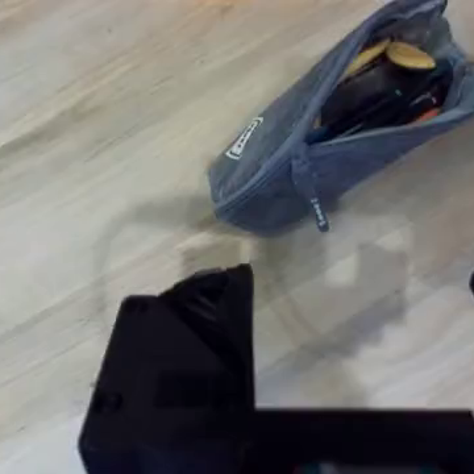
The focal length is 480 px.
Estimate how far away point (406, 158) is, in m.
0.418
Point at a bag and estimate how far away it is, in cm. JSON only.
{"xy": [282, 175], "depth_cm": 33.1}
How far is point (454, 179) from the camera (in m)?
0.420
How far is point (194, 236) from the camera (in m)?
0.410
